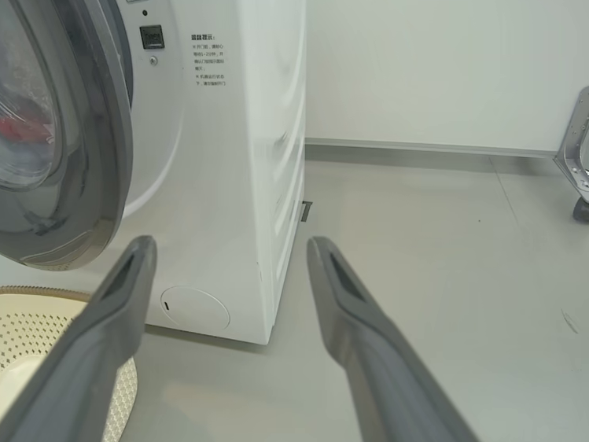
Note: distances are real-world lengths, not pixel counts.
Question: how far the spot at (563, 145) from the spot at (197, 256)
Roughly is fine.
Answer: Taking depth into account, the spot at (563, 145) and the spot at (197, 256) are 87cm apart.

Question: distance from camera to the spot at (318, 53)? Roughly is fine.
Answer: The camera is separated from the spot at (318, 53) by 89cm.

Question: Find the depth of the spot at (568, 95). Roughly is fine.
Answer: Measured from the camera, the spot at (568, 95) is 90cm away.

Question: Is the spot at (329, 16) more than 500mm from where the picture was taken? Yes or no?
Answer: Yes.

